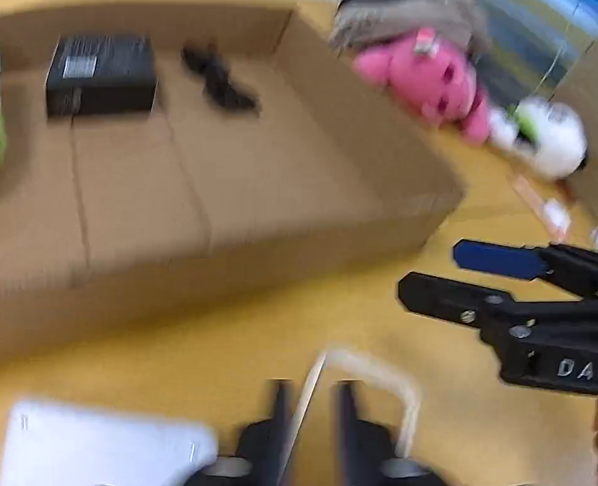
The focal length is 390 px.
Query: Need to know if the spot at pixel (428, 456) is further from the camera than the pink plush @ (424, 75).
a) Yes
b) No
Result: b
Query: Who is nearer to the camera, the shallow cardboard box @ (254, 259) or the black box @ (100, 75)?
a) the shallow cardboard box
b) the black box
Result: a
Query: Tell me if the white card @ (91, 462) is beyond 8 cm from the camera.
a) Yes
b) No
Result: a
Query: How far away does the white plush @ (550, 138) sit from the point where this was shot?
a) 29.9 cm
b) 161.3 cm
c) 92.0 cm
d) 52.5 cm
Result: d
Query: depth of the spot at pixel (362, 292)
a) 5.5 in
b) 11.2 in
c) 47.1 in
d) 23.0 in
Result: b
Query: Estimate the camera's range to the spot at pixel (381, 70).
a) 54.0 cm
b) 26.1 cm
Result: a
